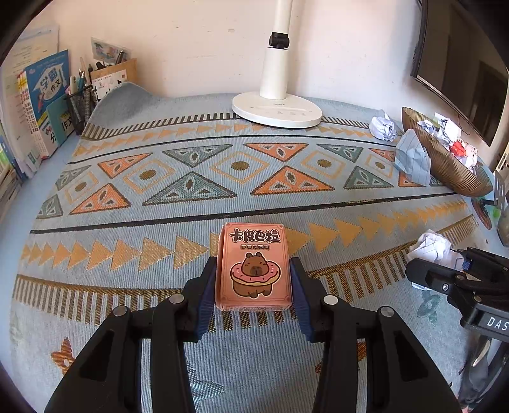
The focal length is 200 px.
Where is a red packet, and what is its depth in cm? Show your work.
Position in the image: (253, 264)
Opposite edges: (217, 267), (289, 267)
Span in the image = 289 - 217 = 72 px
True span ≈ 4.2 cm
Depth = focal length × true span / span in the image = 200 × 4.2 / 72 = 11.7 cm
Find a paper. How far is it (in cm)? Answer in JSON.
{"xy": [412, 159], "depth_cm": 19.4}
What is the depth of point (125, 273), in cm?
11.6
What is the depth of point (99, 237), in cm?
13.2
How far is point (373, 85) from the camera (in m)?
0.36
